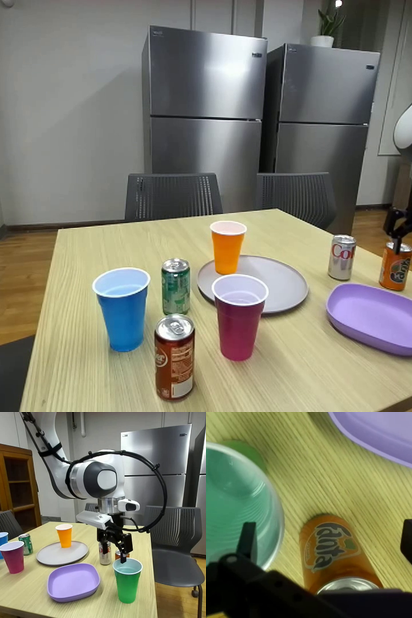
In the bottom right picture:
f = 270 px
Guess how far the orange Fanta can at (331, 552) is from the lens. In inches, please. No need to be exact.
9
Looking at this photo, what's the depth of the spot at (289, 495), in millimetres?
271
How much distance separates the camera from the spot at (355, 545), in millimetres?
235
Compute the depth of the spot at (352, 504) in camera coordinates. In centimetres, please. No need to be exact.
28
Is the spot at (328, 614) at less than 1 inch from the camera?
nope
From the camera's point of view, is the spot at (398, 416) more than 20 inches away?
nope
